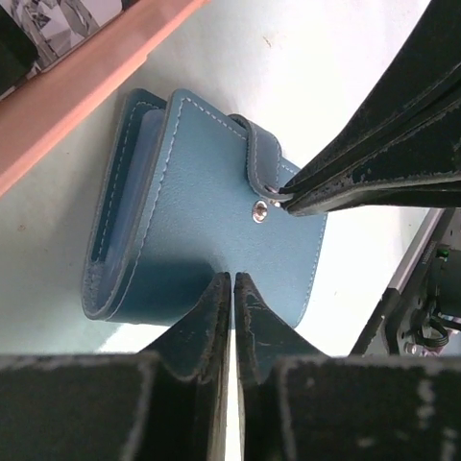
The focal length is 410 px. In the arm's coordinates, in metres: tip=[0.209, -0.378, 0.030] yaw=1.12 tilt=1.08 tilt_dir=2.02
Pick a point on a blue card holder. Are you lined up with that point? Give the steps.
Blue card holder: pixel (193, 221)
Where the gripper would land if lowered straight down: (187, 272)
Error right in the image ≈ -0.016 m
Error up in the image ≈ 0.022 m
Image right, in the arm's axes = (cos(yaw), sin(yaw)) = (cos(1.12), sin(1.12)) = (0.436, 0.900)
Image up, in the arm's axes = (-sin(yaw), cos(yaw)) = (-0.900, 0.436)
Move = error right · image right + error up · image up = -0.016 · (0.436, 0.900) + 0.022 · (-0.900, 0.436) = (-0.027, -0.005) m
Target = tip + move = (0.209, -0.378) + (-0.027, -0.005) = (0.182, -0.383) m
Length of the move = √((-0.027)² + (-0.005)²) = 0.027 m
Lined up (within 0.02 m)? 0.027 ≥ 0.02, so no
